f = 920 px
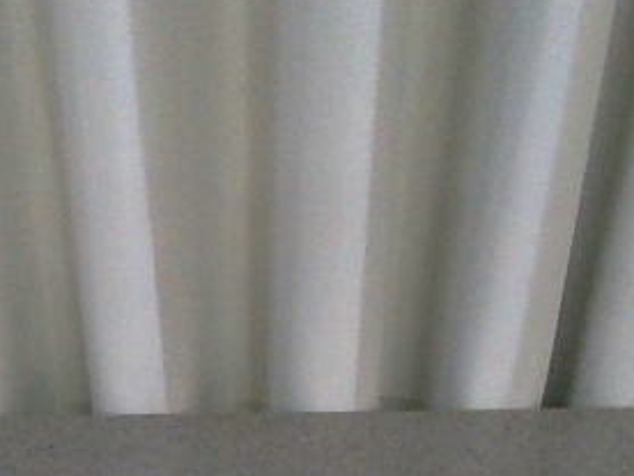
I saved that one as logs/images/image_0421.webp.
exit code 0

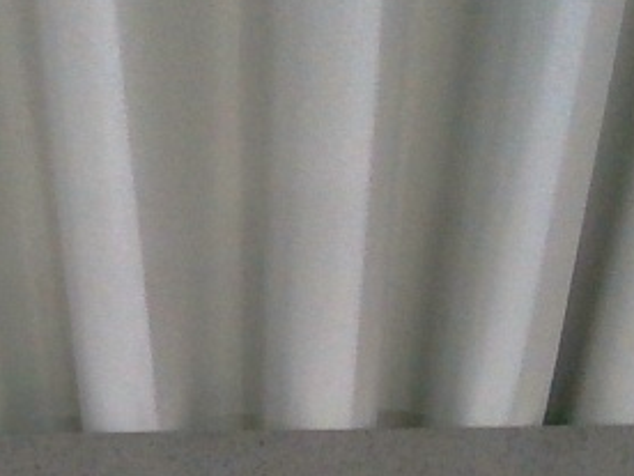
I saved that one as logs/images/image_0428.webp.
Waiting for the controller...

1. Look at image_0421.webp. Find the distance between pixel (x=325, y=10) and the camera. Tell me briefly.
Close to 567 mm.
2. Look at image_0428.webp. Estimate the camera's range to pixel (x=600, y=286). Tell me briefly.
About 652 mm from the camera.
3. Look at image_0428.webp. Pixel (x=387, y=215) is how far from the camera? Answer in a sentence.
It's roughly 582 mm from the lens.
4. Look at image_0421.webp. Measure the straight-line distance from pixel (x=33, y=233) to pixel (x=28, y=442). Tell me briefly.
148 mm or so.
